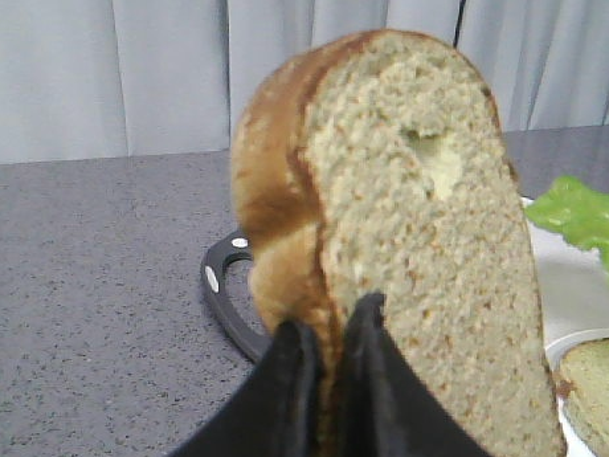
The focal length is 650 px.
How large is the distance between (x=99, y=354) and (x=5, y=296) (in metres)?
0.11

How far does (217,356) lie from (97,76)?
382mm

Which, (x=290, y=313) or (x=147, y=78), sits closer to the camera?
(x=290, y=313)

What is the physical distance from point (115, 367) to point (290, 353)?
36.0 cm

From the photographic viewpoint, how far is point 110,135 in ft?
2.40

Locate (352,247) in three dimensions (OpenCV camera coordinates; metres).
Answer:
(0.009, 0.004, 0.125)

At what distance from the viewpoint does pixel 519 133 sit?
2.885ft

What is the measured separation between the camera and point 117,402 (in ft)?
1.35

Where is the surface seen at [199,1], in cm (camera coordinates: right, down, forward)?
(-10.9, -23.7, 68.7)

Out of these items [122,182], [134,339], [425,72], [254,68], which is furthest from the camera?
[254,68]

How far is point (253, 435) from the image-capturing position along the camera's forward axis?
0.265ft

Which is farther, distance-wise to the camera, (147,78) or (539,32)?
(539,32)

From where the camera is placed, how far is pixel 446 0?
2.501ft

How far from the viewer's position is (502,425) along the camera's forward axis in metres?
0.16

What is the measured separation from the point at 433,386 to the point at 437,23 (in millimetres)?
704

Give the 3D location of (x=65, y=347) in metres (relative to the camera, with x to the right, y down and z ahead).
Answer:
(-0.162, 0.081, 0.454)

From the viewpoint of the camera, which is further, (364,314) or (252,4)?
(252,4)

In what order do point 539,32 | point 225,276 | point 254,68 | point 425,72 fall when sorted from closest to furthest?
point 425,72 → point 225,276 → point 254,68 → point 539,32

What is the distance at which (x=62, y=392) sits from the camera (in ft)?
1.37

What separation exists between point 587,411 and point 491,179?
27.7 centimetres

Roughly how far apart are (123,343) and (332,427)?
1.218 ft

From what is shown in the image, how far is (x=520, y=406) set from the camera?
6.59 inches

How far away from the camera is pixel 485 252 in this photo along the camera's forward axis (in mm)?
163
